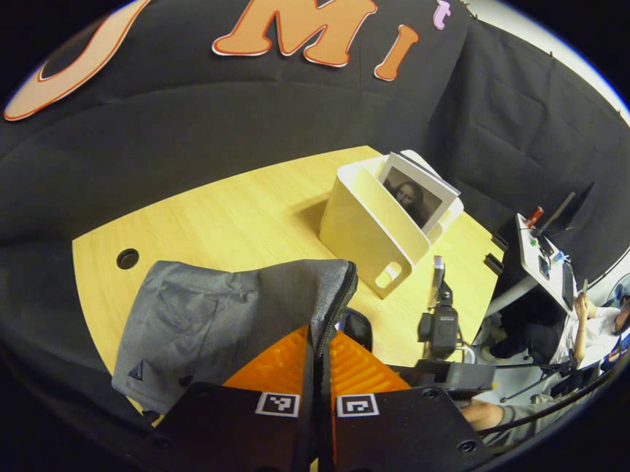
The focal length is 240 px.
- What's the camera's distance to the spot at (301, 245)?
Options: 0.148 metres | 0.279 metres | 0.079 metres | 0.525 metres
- 0.525 metres
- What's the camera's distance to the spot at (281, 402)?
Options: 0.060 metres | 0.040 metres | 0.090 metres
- 0.060 metres
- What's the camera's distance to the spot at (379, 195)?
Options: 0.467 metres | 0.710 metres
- 0.467 metres
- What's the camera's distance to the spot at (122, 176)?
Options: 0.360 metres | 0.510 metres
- 0.360 metres
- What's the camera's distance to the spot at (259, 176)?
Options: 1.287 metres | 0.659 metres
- 0.659 metres
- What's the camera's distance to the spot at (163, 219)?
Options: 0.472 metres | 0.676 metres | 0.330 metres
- 0.472 metres
